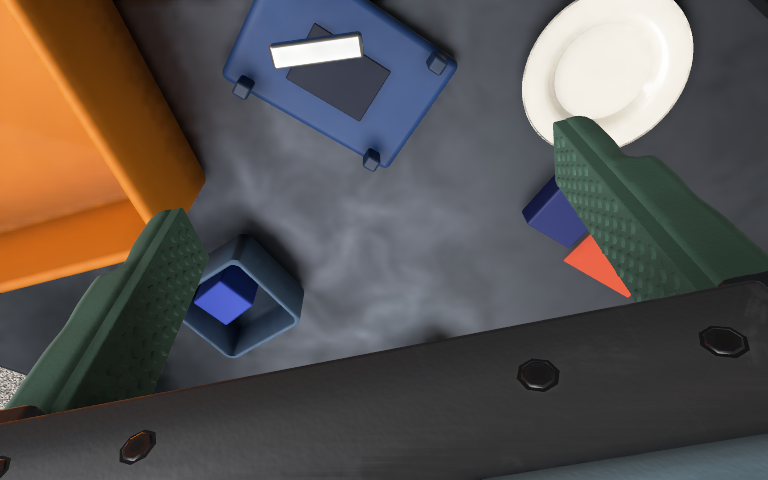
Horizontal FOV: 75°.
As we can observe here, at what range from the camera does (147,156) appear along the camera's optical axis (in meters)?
0.30

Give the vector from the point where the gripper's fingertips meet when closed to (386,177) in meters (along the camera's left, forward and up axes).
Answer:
(-0.006, 0.231, 0.034)

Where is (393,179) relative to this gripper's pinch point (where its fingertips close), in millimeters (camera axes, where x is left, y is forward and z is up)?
(-12, 232, 32)

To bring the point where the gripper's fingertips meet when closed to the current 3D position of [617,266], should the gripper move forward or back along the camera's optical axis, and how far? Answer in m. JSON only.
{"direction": "back", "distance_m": 0.041}

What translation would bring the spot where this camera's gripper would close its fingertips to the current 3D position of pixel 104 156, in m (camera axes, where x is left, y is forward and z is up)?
(0.146, 0.119, 0.031)

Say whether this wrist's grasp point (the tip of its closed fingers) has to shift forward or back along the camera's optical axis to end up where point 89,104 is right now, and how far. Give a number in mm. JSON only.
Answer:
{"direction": "forward", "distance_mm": 109}

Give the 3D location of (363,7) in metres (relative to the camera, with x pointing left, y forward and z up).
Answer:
(0.012, 0.305, 0.141)

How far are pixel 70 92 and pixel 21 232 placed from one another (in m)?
0.19

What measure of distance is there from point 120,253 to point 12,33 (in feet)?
0.50

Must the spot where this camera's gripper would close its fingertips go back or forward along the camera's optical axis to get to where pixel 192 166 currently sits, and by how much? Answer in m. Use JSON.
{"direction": "forward", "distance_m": 0.204}

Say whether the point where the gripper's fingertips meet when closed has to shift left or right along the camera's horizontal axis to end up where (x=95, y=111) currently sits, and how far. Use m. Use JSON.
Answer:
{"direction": "left", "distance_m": 0.147}

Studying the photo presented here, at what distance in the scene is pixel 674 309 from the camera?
0.203 feet

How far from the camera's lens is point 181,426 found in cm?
6.5

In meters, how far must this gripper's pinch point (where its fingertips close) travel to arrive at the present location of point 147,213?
0.19

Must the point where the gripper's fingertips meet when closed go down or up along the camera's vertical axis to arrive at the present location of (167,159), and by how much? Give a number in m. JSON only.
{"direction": "up", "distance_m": 0.038}

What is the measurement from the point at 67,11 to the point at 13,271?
0.17m

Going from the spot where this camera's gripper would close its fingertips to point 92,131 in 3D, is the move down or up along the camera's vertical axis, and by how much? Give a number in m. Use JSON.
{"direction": "up", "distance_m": 0.043}

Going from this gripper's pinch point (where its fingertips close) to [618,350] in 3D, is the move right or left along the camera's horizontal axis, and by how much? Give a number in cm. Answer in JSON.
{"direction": "right", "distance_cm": 3.2}

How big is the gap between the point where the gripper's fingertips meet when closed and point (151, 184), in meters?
0.20

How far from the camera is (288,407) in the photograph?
0.06m
